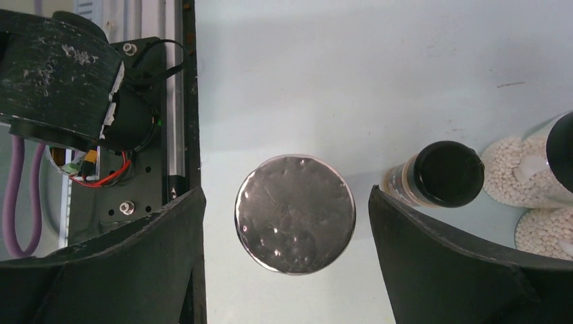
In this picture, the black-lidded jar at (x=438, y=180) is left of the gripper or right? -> Right
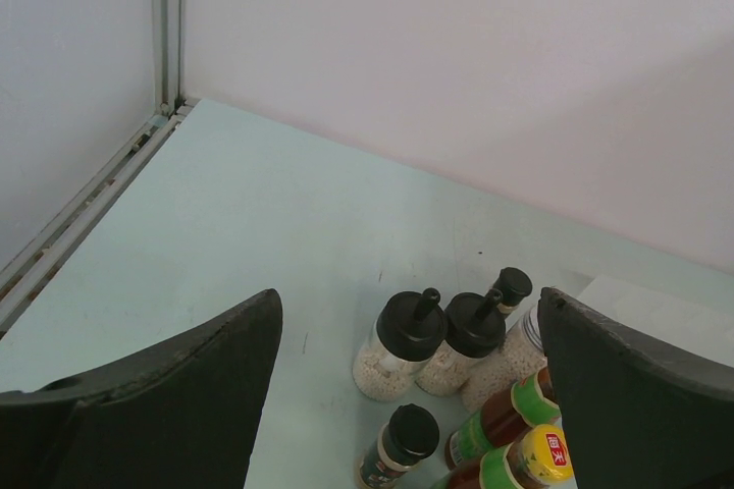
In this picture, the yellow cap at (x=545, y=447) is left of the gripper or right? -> Right
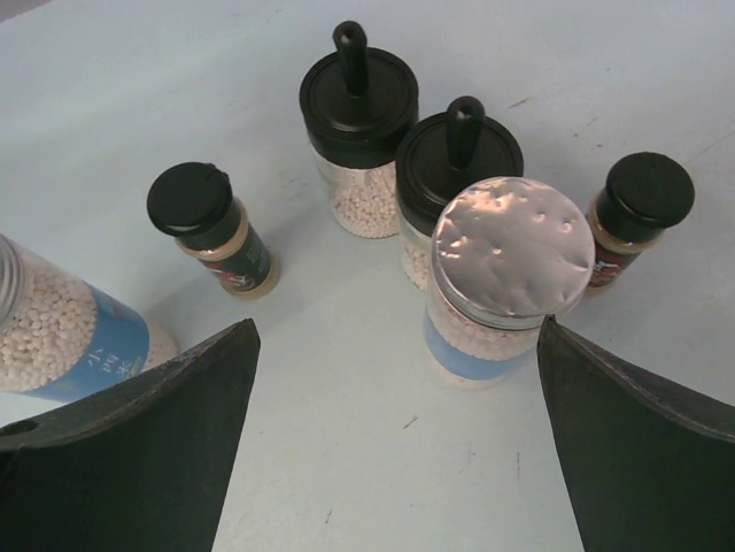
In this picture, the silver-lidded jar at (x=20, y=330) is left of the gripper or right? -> Left
